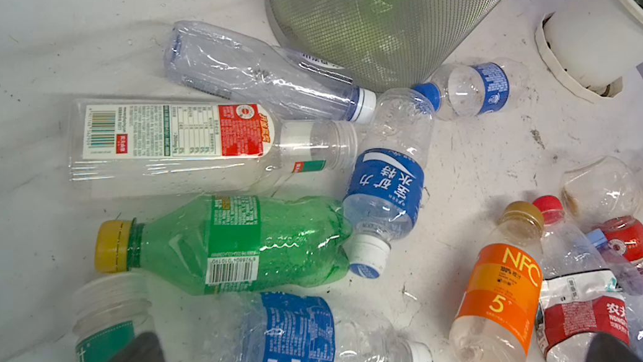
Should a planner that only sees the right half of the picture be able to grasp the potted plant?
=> yes
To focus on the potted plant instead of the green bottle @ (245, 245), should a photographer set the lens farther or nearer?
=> farther
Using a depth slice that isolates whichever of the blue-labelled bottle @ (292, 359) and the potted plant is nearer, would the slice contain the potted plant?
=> no
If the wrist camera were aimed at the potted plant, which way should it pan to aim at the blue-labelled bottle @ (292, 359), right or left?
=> left
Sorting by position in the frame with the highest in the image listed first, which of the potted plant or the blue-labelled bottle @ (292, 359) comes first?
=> the potted plant
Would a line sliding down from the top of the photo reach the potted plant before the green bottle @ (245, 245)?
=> yes
